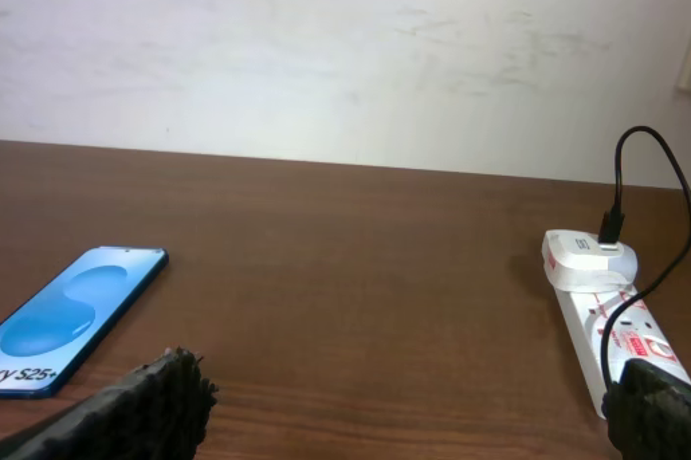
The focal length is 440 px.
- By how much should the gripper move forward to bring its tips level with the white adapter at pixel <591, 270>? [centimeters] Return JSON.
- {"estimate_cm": 22.6}
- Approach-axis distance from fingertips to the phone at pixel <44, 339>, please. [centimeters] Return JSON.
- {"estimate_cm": 16.3}
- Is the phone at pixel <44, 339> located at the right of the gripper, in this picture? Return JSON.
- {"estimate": false}
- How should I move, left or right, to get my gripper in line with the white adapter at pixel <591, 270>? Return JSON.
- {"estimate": "right"}
